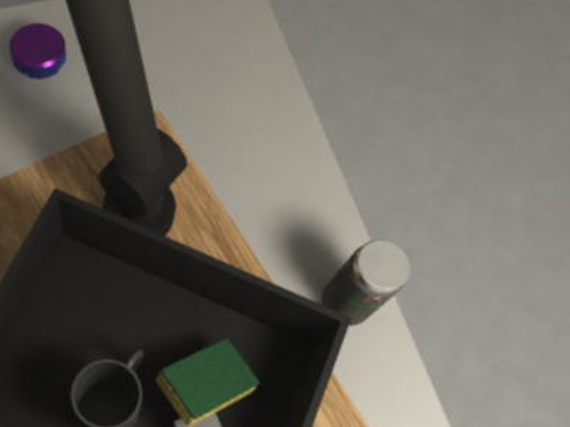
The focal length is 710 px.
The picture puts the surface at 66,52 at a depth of 1.09 metres.
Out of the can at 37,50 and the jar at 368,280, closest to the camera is the jar.
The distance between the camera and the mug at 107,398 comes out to 0.87 metres.
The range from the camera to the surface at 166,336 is 0.93 metres.
